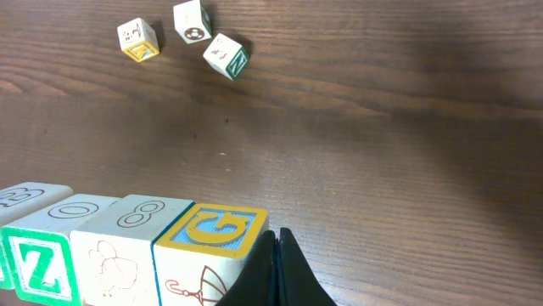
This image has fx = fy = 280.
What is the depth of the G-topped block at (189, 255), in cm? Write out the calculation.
Actual span ≈ 2.8 cm
Edge pixels: (154, 255), (246, 255)
Span in the image = 246 - 154 = 92 px
Distance = focal length · actual span / span in the image = 280 · 2.8 / 92 = 8.5 cm
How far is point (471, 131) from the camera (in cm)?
24.3
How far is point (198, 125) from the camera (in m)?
0.296
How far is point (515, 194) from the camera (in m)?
0.228
